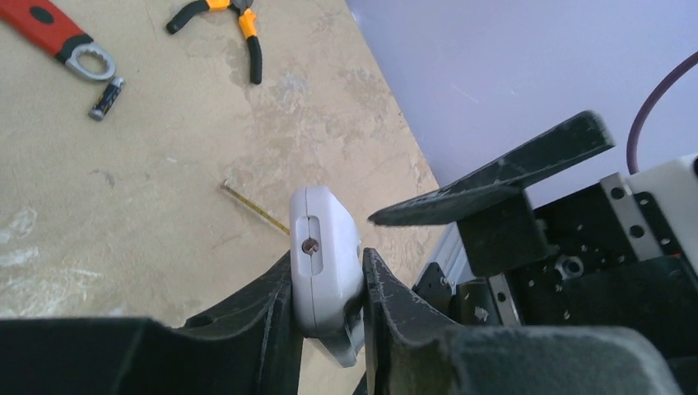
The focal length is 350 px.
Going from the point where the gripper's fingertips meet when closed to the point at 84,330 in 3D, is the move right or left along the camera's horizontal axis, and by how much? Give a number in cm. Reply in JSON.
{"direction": "left", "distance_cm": 1.7}

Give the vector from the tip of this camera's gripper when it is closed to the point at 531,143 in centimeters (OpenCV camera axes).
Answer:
(10.0, -5.4, 3.4)

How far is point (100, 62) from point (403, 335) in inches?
13.58

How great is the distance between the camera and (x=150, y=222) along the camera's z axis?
29.5 centimetres

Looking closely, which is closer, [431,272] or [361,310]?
[361,310]

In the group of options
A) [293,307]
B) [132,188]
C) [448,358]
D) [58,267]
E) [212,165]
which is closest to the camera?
[448,358]

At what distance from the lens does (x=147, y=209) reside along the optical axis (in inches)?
11.64

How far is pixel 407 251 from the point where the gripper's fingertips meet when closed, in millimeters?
427

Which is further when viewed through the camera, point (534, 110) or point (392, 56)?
point (392, 56)

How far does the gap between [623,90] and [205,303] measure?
62.9 cm

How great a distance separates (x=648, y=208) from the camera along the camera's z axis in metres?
0.170

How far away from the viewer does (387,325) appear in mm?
76

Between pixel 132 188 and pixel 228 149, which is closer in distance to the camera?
pixel 132 188

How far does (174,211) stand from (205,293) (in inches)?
3.06

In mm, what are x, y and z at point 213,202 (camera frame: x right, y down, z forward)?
(-136, 1, 341)

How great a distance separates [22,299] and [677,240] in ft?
1.226

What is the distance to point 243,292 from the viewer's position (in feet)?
0.316

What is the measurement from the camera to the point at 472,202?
0.190 metres

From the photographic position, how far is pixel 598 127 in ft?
0.552

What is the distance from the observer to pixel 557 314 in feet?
0.629

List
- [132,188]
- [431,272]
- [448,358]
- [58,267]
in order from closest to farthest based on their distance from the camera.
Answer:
[448,358]
[58,267]
[132,188]
[431,272]

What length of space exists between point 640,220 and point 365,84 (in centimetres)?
47.5

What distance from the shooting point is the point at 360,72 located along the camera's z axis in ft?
1.904

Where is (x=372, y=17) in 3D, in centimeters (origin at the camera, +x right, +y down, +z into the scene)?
(3.3, -33.6, 64.5)

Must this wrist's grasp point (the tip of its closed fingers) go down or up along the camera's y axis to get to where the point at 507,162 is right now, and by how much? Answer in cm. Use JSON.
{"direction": "up", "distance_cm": 4.4}

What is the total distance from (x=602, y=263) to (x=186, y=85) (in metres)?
0.369

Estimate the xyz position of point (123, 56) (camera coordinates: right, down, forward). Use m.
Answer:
(-0.205, -0.128, 0.311)
